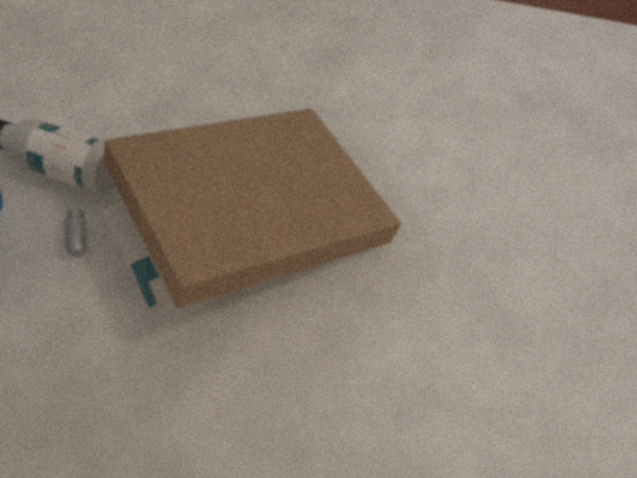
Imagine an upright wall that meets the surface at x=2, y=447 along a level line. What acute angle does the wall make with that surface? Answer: 90 degrees.
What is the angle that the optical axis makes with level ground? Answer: 57 degrees.
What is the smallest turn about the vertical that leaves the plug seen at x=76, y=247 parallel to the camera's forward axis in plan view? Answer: 18 degrees.
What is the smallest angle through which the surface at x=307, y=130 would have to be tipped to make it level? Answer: 17 degrees.
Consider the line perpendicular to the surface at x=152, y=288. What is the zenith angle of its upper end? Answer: 89 degrees.
